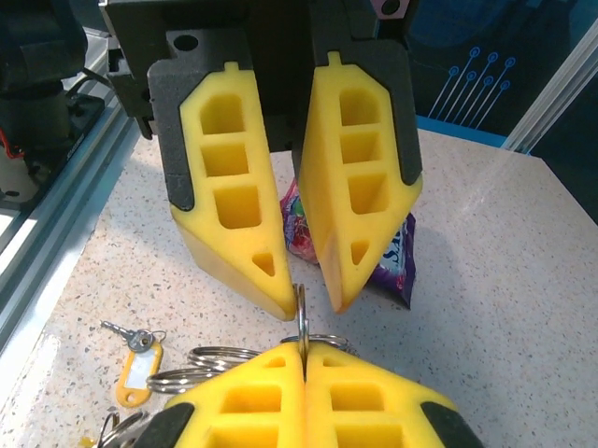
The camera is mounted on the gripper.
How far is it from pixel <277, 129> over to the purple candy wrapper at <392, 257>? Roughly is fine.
26 centimetres.
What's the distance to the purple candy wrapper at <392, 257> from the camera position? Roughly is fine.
37 centimetres.
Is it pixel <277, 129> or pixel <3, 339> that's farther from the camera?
Pixel <3, 339>.
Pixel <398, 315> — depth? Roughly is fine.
36 centimetres.
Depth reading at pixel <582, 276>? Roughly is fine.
48 centimetres.
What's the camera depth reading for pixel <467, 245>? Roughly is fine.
46 centimetres.
